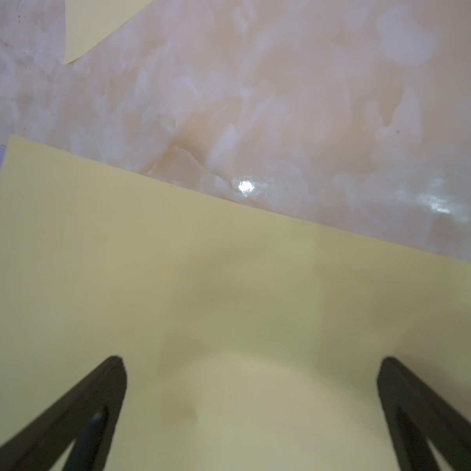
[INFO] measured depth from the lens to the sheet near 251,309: 0.13 meters
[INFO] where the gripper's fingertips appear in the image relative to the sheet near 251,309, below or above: below
